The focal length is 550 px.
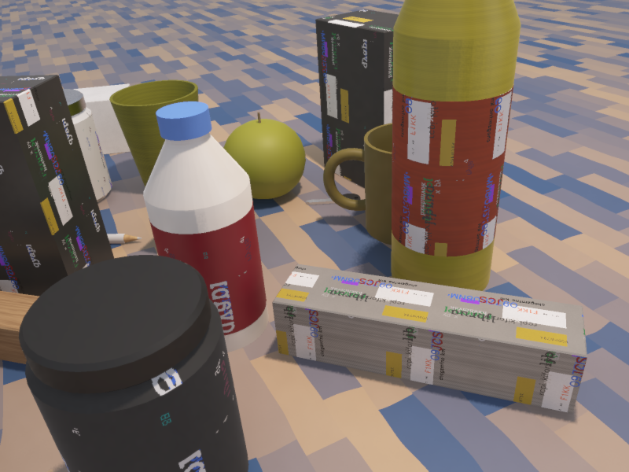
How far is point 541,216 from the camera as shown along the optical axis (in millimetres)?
498

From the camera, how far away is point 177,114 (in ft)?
1.019

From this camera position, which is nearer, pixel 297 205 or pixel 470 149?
pixel 470 149

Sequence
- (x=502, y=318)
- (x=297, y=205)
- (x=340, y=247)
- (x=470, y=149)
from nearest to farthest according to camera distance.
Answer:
(x=502, y=318) < (x=470, y=149) < (x=340, y=247) < (x=297, y=205)

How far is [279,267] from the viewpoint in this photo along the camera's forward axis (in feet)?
1.496

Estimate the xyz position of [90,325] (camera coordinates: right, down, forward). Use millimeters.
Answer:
(-88, 35, 216)

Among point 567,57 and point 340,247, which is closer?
point 340,247

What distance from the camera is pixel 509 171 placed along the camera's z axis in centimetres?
58.2

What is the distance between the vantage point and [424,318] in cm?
32.1

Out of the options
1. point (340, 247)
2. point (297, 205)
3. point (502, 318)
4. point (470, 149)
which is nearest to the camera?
point (502, 318)

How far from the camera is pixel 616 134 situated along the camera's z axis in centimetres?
64.6

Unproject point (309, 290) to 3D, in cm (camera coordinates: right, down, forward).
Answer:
(-0.3, 3.5, 35.2)

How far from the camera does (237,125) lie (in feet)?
2.491

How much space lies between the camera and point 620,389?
32.4 cm

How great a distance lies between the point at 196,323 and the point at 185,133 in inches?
5.23

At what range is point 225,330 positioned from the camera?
0.362 metres

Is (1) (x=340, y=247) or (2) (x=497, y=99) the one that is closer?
(2) (x=497, y=99)

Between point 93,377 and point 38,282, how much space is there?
0.256 meters

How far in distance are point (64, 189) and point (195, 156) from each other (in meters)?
0.146

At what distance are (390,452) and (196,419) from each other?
12.1cm

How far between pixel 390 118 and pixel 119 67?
2.570ft

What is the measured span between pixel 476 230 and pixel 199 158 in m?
0.191

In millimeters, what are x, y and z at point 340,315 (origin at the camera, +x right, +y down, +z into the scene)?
(16, 48, 331)
